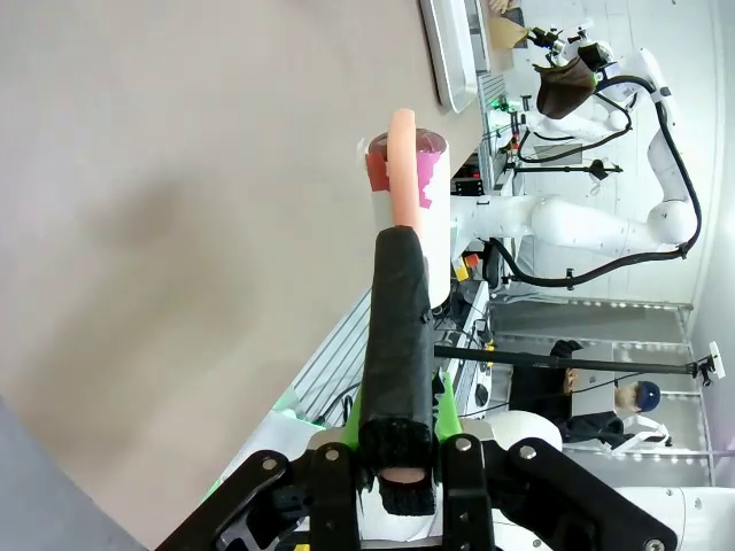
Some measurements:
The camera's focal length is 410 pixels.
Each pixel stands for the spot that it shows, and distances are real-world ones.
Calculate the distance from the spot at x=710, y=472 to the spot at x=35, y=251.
3.927 m
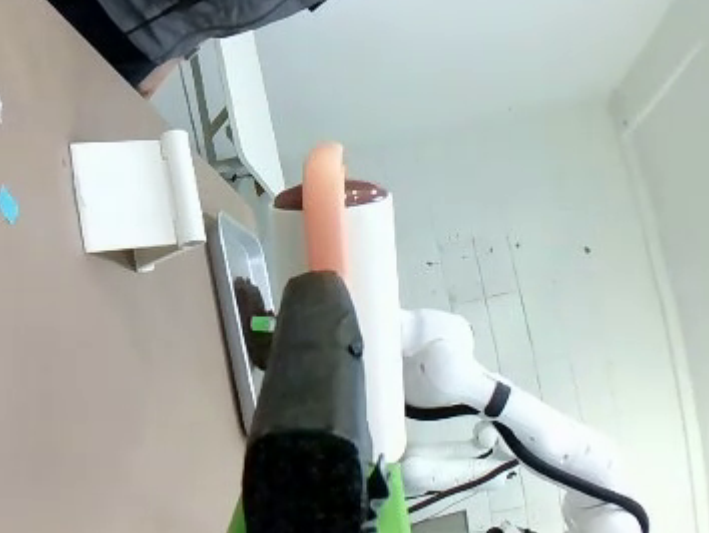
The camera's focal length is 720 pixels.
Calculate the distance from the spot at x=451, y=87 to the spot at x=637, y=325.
1.738 m
